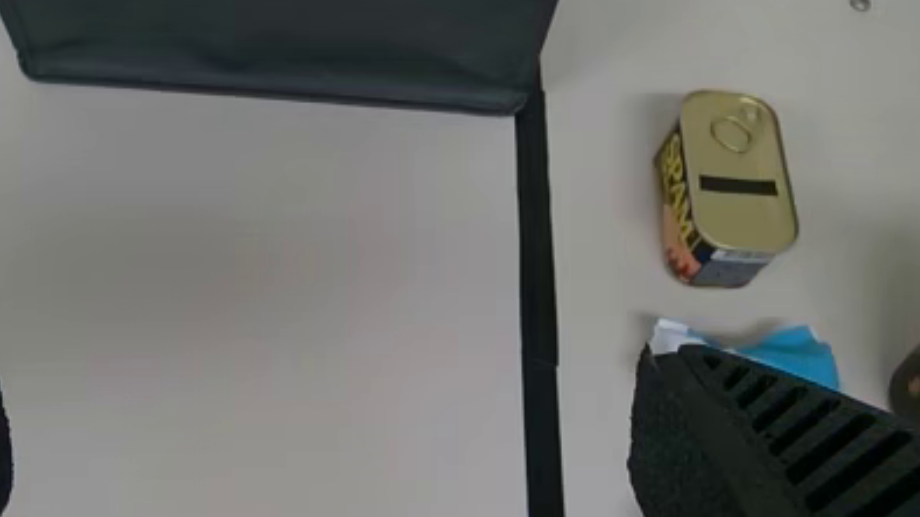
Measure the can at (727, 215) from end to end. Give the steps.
Physical span ≈ 10.6 cm
Endpoints: (715, 92), (735, 284)
Span in the image = √((735 - 715)² + (284 - 92)²) = 193 px
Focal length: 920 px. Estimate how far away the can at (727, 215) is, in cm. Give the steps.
Depth = focal length × physical span / span in the image = 920 × 10.6 / 193 = 50.5 cm
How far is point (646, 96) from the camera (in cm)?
54.9
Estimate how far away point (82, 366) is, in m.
0.454
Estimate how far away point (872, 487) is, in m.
0.082
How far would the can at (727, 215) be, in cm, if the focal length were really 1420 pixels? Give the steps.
Depth = focal length × physical span / span in the image = 1420 × 10.6 / 193 = 78.0 cm
